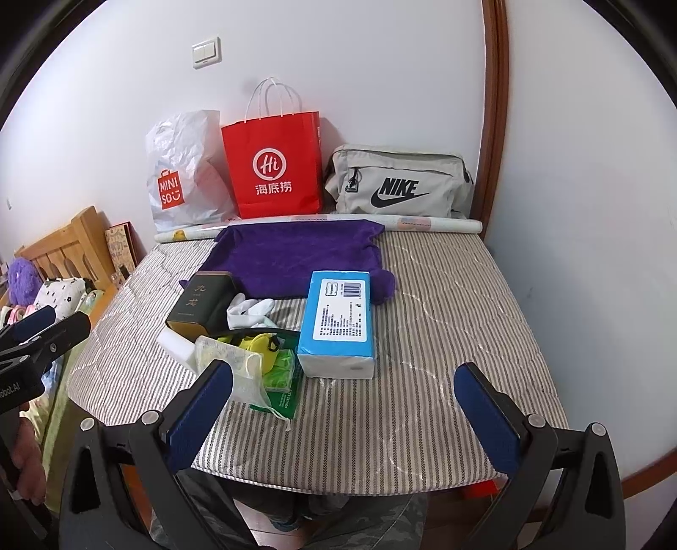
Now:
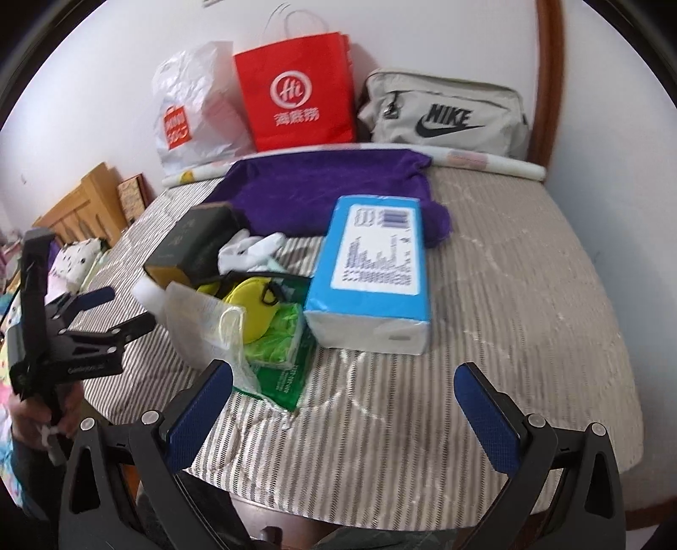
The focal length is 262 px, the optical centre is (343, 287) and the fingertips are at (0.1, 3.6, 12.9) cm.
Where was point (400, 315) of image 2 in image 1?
[355, 354]
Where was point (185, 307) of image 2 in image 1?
[216, 354]
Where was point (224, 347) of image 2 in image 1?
[249, 379]
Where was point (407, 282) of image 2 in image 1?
[359, 334]
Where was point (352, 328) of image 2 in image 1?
[326, 364]
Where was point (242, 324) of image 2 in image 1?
[261, 364]
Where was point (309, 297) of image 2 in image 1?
[299, 345]
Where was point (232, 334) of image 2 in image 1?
[255, 371]
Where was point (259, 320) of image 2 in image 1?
[268, 361]
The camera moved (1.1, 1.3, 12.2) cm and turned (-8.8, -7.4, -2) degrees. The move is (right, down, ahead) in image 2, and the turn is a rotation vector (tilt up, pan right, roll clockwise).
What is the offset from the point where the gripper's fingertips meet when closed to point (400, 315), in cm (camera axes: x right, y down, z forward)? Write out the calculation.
Same point in image 1: (355, 354)
Lens distortion: too large to triangulate
Estimated depth ≈ 17.2 cm
Right of the camera = (x - centre x) · depth / focal length = (400 - 343) · 17.2 / 262 = 3.7 cm
Down from the camera = (y - centre y) · depth / focal length = (315 - 287) · 17.2 / 262 = 1.8 cm
Offset = (right, down, depth) - fingertips = (3.7, 1.8, 17.2) - (0.1, 3.6, 12.9) = (3.6, -1.8, 4.3) cm
Between the fingers? no
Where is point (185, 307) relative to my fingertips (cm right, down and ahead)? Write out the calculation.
Same point in image 1: (216, 354)
Lens distortion: noticeable, but triangulation still works here
Without the rotation = (216, 354) rotated by (8.8, 7.4, 2) degrees = (257, 307)
Disparity in x = 257 - 185 = 72 px
Pixels from centre = 257 - 343 = -86 px
Depth = (focal length · move right - pixels from centre · move ahead) / disparity = (262 · 1.1 - (-86) · 12.2) / 72 = (288.2 - (-1049.2)) / 72 = 1337.4 / 72 = 18.6 cm
Right of the camera ≈ -13.0 cm
Down from the camera ≈ 1.6 cm
Offset = (right, down, depth) - fingertips = (-13.0, 1.6, 18.6) - (0.1, 3.6, 12.9) = (-13.1, -2.0, 5.7) cm
Between the fingers? no
